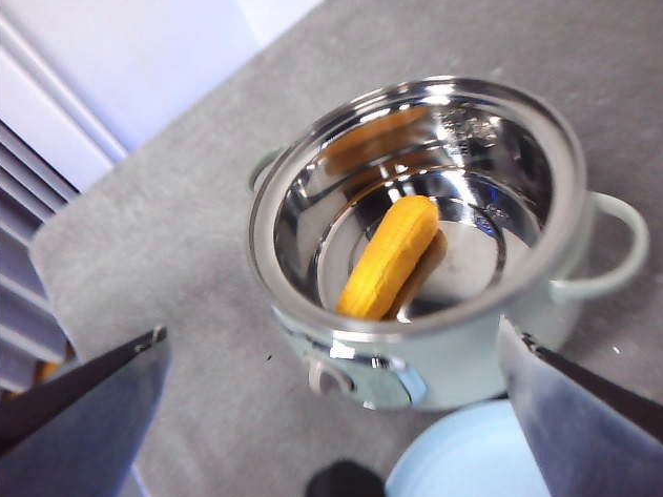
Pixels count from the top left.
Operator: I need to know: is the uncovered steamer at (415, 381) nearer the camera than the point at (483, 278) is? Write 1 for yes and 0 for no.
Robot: 1
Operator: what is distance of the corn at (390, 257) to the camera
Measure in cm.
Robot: About 36.2 cm
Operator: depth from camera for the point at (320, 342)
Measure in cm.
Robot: About 30.1 cm
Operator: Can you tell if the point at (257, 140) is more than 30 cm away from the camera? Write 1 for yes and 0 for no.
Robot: 1
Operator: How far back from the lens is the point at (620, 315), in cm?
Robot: About 36.4 cm
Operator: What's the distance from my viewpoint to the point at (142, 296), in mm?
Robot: About 562 mm
